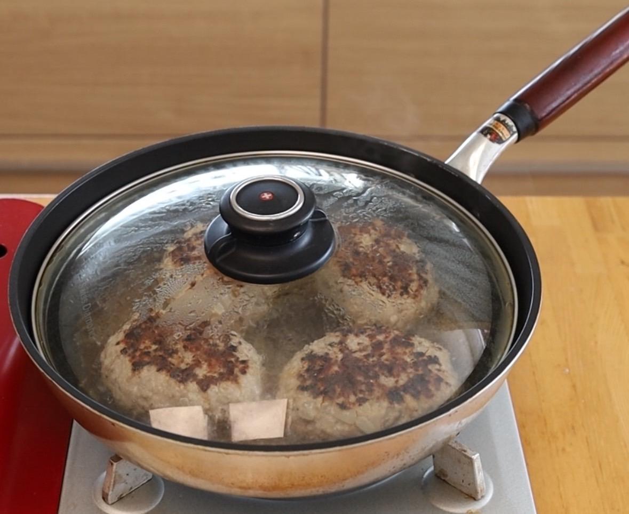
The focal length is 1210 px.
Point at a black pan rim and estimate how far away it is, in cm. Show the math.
Position in the image: (265, 141)
Endpoints: (16, 250), (530, 243)
Span in the image = √((530 − 16)² + (250 − 243)²) = 514 px
Actual span ≈ 28.5 cm
Distance from the camera = focal length × actual span ÷ span in the image = 1210 × 28.5 ÷ 514 = 67.1 cm
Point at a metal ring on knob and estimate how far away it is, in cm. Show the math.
Position in the image: (267, 216)
Endpoints: (229, 201), (303, 197)
Span in the image = √((303 − 229)² + (201 − 197)²) = 74 px
Actual span ≈ 3.7 cm
Distance from the camera = focal length × actual span ÷ span in the image = 1210 × 3.7 ÷ 74 = 60.5 cm
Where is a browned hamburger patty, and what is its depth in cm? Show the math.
Position in the image: (364, 383)
Endpoints: (278, 397), (451, 366)
Span in the image = √((451 − 278)² + (397 − 366)²) = 176 px
Actual span ≈ 8.5 cm
Distance from the camera = focal length × actual span ÷ span in the image = 1210 × 8.5 ÷ 176 = 58.4 cm
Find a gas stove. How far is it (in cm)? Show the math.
Position in the image: (372, 497)
Endpoints: (62, 494), (526, 475)
Span in the image = √((526 − 62)² + (494 − 475)²) = 464 px
Actual span ≈ 24.3 cm
Distance from the camera = focal length × actual span ÷ span in the image = 1210 × 24.3 ÷ 464 = 63.4 cm
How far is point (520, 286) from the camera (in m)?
0.620
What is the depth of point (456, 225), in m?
0.673
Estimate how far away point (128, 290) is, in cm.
63.0
